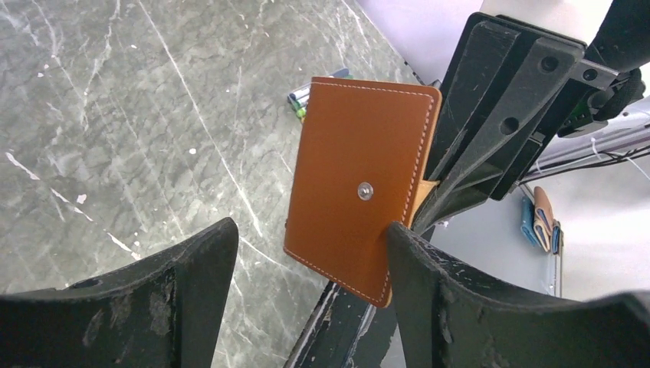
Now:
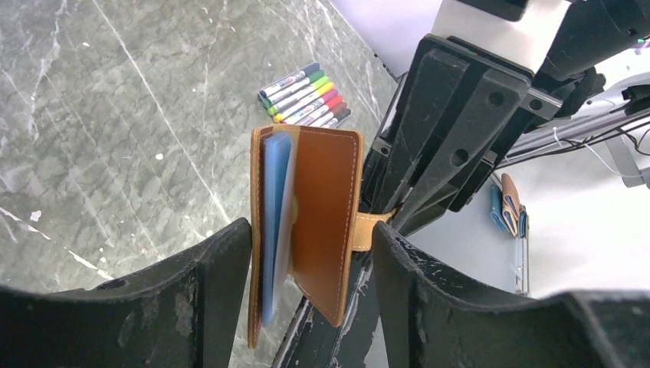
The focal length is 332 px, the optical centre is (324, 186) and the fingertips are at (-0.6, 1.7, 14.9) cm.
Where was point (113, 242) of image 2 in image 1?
[147, 228]
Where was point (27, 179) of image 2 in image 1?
[77, 165]
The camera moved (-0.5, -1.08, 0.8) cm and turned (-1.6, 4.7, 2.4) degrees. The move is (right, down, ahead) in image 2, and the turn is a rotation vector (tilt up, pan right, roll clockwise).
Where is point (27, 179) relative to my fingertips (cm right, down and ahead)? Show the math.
Match in image 1: (77, 165)
Lens distortion: small
Without the rotation = (77, 165) rotated by (1.6, -4.7, -2.4) degrees = (30, 166)
Parallax in y = 166 - 179 = -13 px
Pixels from centre = 166 - 186 = -20 px
Depth = (focal length × move down - pixels from centre × move ahead) / parallax = (332 × (-1.08) - (-20) × 0.8) / (-13) = (-358.56 - (-16)) / (-13) = -342.56 / (-13) = 26.4 cm
Right of the camera ≈ -23.9 cm
Down from the camera ≈ -0.6 cm
From the fingertips = (right, down, depth) - fingertips = (-23.9, -0.6, 26.4) - (-0.6, 1.7, 14.9) = (-23.3, -2.3, 11.5) cm
Between the fingers? no
